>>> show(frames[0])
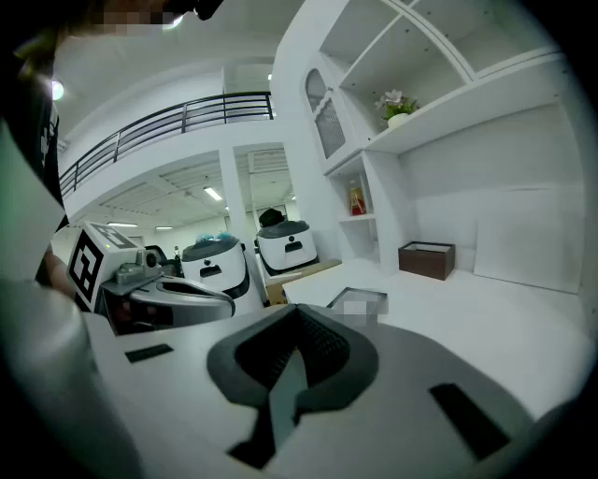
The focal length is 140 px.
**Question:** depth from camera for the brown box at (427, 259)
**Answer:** 39.9 cm

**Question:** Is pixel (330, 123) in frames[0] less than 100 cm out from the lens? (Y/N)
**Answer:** Y

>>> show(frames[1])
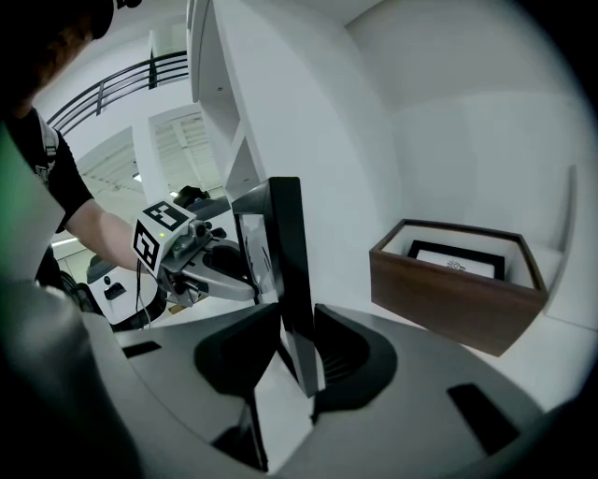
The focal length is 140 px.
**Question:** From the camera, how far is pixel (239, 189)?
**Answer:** 31.6 cm

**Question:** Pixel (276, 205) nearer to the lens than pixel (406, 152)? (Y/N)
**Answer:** Y

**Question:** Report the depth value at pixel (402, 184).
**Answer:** 19.4 cm

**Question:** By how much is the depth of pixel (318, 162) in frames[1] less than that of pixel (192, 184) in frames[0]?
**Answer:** 269.1 cm

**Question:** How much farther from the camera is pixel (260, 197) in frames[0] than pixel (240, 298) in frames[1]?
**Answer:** 401.6 cm

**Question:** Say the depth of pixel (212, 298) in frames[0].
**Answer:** 12.2 cm

